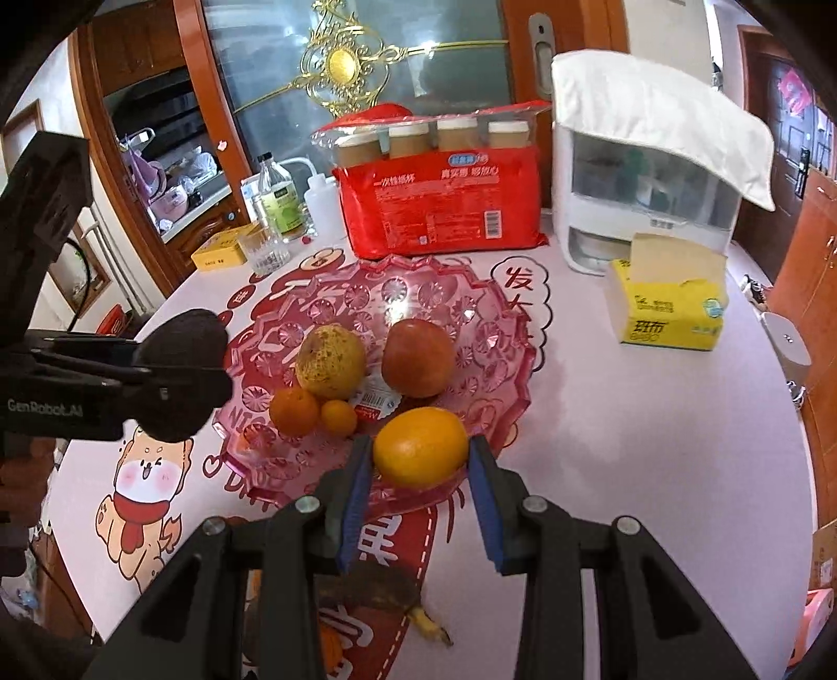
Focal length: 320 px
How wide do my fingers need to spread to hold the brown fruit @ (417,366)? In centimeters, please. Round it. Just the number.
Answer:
6
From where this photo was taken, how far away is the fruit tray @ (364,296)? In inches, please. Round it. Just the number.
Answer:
14
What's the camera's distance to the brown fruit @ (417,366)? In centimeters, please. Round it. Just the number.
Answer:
26
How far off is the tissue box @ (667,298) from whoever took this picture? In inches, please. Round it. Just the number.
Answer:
10
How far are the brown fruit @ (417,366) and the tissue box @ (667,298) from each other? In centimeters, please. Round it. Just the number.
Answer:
27
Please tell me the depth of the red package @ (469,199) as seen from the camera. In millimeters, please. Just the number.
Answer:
384
